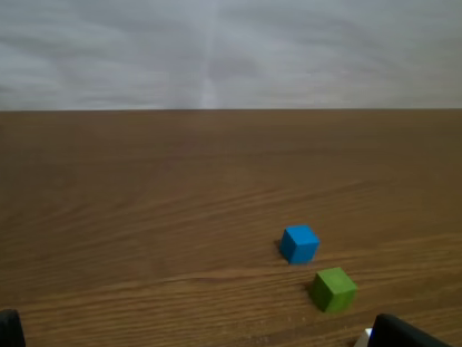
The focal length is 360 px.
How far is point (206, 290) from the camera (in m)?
0.325
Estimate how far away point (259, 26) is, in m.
0.603
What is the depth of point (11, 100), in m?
0.564
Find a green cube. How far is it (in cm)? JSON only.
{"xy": [334, 288], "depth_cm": 31.0}
